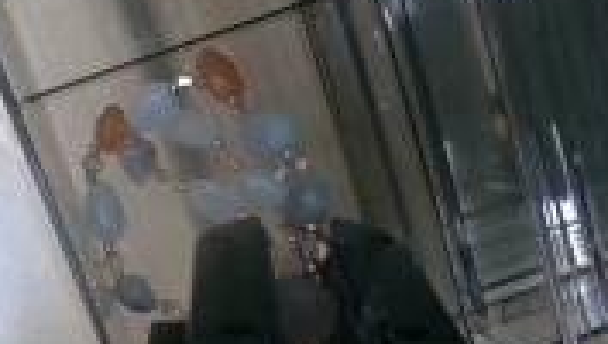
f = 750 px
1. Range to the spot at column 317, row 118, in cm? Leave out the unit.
22.5
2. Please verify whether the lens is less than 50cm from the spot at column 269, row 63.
Yes.
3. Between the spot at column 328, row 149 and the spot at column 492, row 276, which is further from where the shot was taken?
spot at column 328, row 149
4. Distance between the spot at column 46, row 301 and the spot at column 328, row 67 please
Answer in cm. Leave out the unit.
10.7
